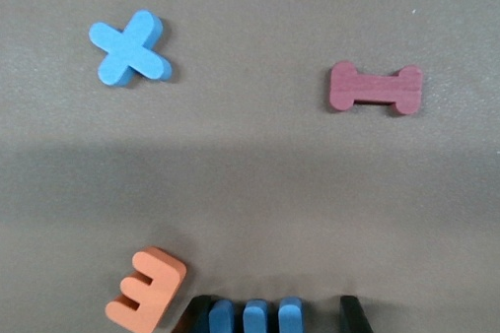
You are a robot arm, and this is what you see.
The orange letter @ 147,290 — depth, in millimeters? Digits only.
147
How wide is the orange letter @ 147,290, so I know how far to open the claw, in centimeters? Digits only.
2.0
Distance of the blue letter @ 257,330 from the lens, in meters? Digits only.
0.144
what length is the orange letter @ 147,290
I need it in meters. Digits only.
0.034
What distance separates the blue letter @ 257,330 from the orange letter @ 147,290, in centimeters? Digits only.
4.6
